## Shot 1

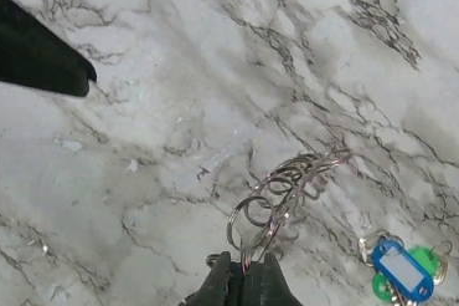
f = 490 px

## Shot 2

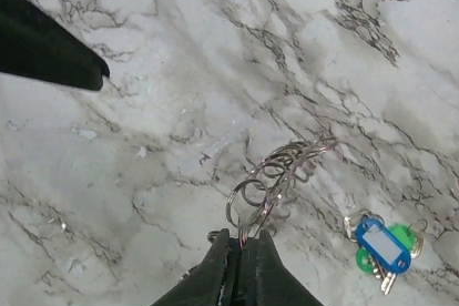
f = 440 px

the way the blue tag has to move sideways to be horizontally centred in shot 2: left.
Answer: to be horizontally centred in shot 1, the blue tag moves left.
